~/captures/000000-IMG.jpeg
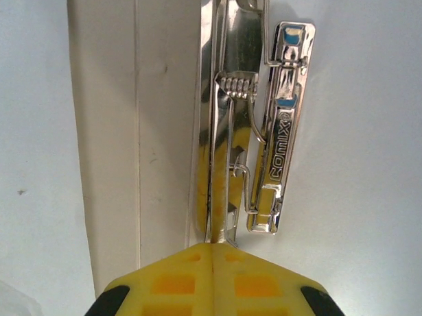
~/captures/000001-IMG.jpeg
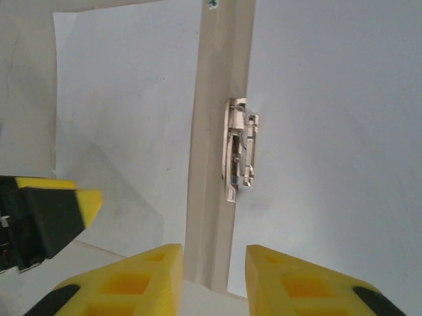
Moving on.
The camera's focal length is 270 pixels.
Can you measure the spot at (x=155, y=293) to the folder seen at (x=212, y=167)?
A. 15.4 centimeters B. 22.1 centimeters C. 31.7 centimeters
B
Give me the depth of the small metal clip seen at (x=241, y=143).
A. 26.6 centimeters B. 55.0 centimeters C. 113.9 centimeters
A
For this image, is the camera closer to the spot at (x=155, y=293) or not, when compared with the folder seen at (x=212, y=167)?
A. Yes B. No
A
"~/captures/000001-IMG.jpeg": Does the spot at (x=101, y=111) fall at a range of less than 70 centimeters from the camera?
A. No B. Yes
B
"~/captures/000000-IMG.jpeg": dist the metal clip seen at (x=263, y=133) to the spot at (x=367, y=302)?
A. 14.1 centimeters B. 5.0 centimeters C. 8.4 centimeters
C
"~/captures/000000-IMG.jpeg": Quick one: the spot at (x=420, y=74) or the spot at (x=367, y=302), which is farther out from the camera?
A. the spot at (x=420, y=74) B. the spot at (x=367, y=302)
B
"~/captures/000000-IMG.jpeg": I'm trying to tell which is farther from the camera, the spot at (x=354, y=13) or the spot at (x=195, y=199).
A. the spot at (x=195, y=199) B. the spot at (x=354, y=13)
A
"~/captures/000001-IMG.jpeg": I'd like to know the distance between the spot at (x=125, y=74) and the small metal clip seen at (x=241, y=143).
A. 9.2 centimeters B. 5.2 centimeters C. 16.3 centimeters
C
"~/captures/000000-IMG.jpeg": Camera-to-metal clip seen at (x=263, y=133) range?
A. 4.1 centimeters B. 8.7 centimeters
B
